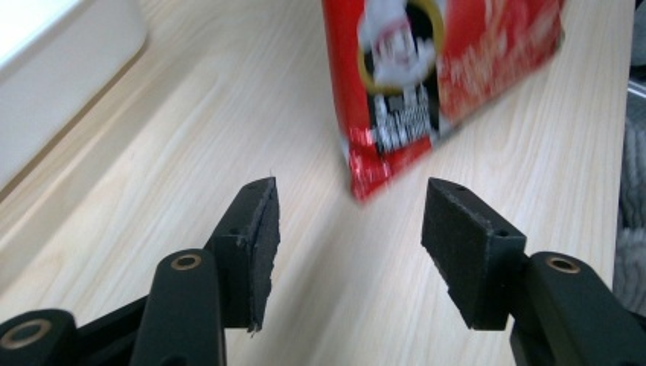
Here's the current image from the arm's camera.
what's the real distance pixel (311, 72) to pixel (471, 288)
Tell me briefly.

They're about 6.1 inches apart.

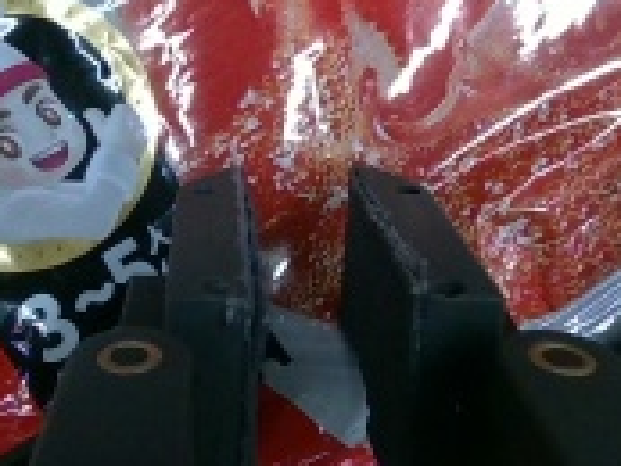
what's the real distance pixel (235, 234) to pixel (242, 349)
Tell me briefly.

They're about 0.5 inches apart.

